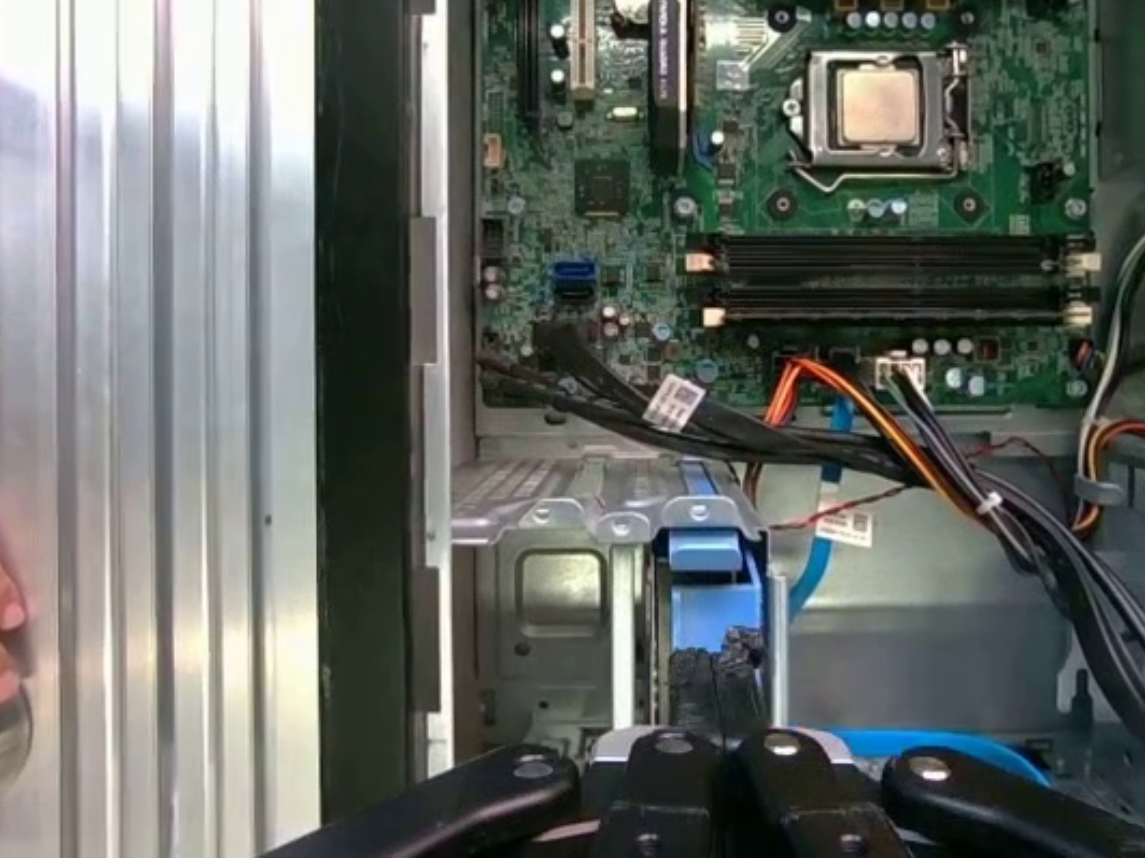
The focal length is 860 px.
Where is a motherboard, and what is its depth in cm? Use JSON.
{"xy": [786, 52], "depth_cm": 33.8}
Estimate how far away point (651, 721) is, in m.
0.201
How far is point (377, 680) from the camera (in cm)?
17.8
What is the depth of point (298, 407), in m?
0.354
